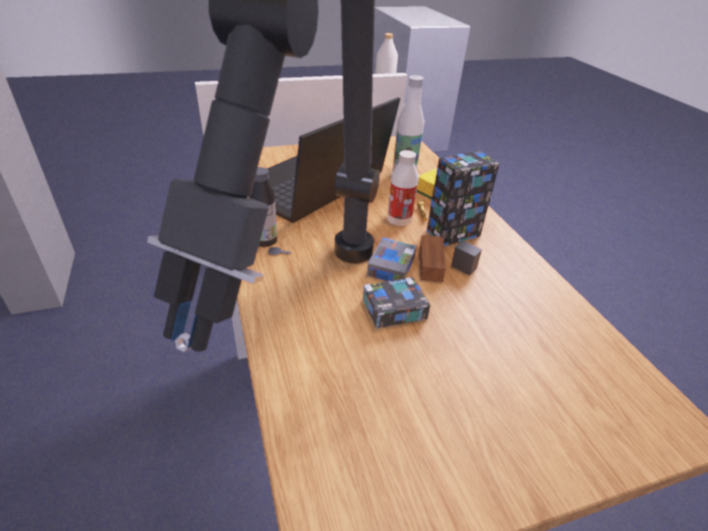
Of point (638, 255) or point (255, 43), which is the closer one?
point (255, 43)

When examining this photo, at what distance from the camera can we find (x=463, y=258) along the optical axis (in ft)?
2.711

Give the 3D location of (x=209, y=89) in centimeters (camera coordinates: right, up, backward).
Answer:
(-37.5, 45.6, -121.0)

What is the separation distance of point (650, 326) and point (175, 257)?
229.8 cm

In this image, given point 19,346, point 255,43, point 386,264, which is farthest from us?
point 19,346

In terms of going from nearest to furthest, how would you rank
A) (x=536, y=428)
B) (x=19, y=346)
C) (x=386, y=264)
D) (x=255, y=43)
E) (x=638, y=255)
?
(x=255, y=43), (x=536, y=428), (x=386, y=264), (x=19, y=346), (x=638, y=255)

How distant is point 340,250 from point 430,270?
16.4cm

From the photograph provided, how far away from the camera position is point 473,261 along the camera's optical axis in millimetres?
815

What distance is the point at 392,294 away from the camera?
735 mm

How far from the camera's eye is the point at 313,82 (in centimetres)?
128.2

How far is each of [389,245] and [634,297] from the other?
75.82 inches

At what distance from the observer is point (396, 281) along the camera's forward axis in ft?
2.494

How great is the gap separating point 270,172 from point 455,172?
466 millimetres

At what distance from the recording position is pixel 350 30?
588 mm

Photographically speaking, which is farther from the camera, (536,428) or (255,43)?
(536,428)

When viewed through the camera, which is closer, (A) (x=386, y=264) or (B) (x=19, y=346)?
(A) (x=386, y=264)

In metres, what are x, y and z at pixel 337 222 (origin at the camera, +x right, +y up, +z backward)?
(-0.033, 0.088, -0.951)

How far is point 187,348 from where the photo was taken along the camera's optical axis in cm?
38.4

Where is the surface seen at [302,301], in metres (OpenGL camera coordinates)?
(-0.084, -0.058, -0.759)

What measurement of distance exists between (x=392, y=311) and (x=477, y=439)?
0.215 metres

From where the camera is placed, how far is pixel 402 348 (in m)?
0.689

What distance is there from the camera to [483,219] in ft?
2.977

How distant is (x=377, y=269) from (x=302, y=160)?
0.791 feet
